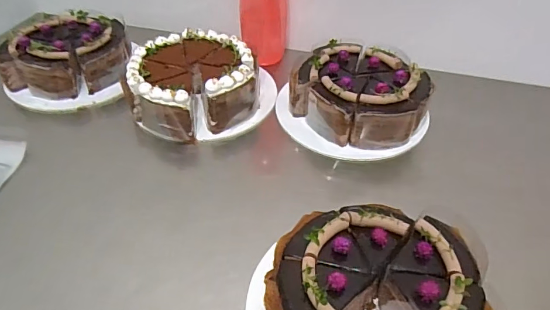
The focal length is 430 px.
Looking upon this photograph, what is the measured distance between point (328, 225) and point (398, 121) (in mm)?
205

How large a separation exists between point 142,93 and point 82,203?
15.5 cm

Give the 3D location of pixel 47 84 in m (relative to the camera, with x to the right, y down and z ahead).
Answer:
(-0.325, -0.101, 0.610)

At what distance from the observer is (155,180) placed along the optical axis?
1.709ft

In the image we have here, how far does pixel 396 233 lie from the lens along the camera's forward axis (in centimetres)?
38.3

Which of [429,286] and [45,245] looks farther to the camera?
[45,245]

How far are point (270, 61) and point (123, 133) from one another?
10.29 inches

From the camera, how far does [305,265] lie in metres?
0.35

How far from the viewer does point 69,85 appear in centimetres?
62.1

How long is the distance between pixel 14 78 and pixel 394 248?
582mm

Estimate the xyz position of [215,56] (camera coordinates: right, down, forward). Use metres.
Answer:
(-0.086, -0.141, 0.612)

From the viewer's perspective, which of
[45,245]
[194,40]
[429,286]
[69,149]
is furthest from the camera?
[194,40]

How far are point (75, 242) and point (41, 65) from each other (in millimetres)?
300

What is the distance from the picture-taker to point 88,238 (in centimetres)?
44.2

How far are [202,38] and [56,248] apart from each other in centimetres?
35.8

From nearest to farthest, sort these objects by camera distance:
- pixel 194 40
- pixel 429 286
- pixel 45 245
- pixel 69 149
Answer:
pixel 429 286, pixel 45 245, pixel 69 149, pixel 194 40

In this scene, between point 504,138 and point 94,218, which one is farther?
point 504,138

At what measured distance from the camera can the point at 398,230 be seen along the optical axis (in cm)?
38.3

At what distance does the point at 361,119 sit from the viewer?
52.1 centimetres

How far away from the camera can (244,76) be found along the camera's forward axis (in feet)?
1.86

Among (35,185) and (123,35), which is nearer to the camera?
(35,185)

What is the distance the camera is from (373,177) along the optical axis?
53.4 centimetres

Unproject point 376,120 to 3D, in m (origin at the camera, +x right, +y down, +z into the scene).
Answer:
(0.123, -0.042, 0.521)
